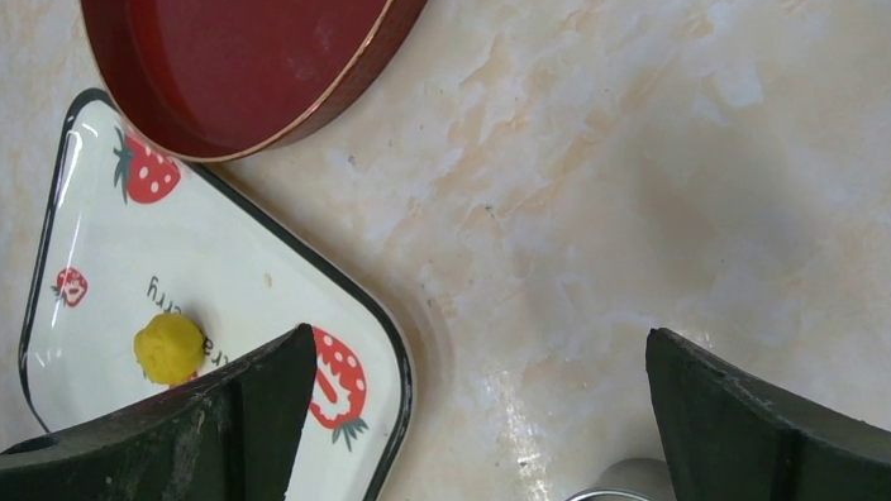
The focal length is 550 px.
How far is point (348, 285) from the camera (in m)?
0.251
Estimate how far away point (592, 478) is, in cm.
21.3
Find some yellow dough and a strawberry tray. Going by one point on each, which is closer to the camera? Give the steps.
Yellow dough: pixel (168, 342), depth ≈ 31.8 cm
Strawberry tray: pixel (161, 243), depth ≈ 35.5 cm
Compare the depths: 31.8 < 35.5
Closer: yellow dough
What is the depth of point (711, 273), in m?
0.189
